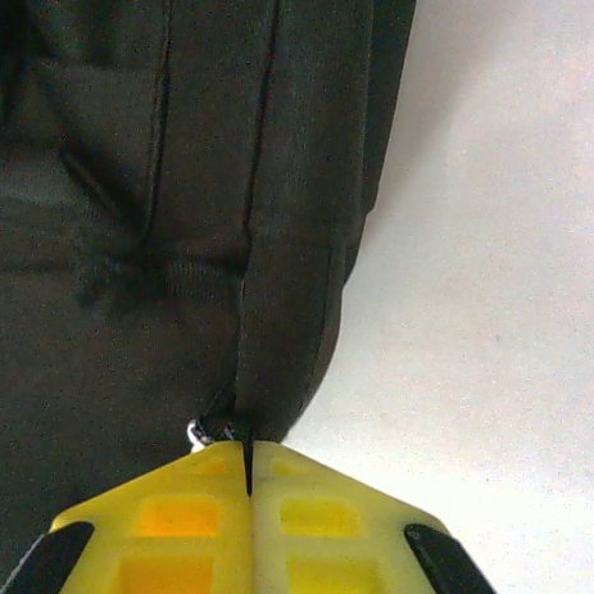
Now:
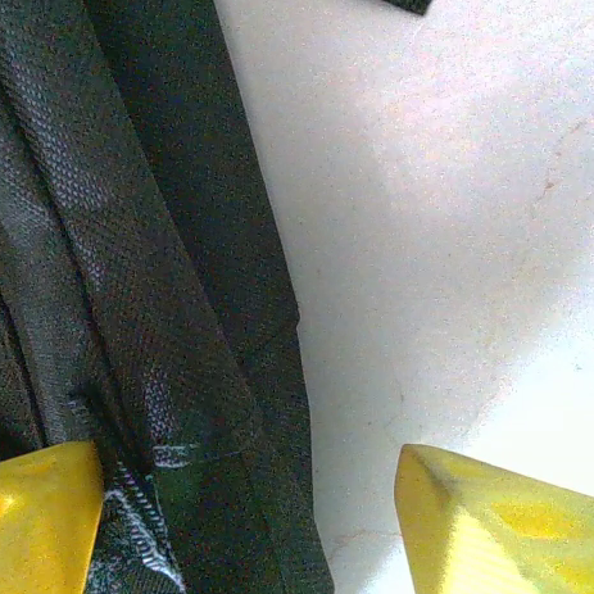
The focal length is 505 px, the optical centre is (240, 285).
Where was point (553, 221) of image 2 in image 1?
out of view
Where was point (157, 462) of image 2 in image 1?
moved
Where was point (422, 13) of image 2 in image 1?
out of view
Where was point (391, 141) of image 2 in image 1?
out of view
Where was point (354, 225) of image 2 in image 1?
out of view
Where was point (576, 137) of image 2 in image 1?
out of view
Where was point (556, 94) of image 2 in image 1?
out of view
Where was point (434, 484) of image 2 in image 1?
on the gripper
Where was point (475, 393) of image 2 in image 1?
out of view
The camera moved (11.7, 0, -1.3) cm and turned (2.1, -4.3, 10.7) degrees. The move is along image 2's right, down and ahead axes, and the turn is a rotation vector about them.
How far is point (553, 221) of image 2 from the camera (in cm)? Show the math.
Same point in image 1: out of view, so can't triangulate
Estimated depth ≈ 10.7 cm
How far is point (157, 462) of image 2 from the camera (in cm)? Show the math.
Same point in image 1: it moved, so can't triangulate
Estimated depth ≈ 8.2 cm
